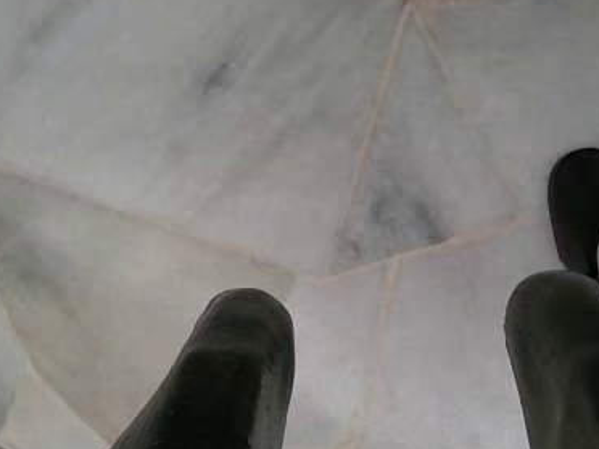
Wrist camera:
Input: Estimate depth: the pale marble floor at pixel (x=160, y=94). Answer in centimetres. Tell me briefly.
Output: 68.3cm from the camera.
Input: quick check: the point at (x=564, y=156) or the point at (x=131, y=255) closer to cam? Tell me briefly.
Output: Going with the point at (x=564, y=156).
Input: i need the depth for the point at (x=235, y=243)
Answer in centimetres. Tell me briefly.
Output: Somewhere near 67.5cm.
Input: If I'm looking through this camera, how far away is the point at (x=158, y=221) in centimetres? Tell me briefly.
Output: Roughly 69.2cm from the viewpoint.
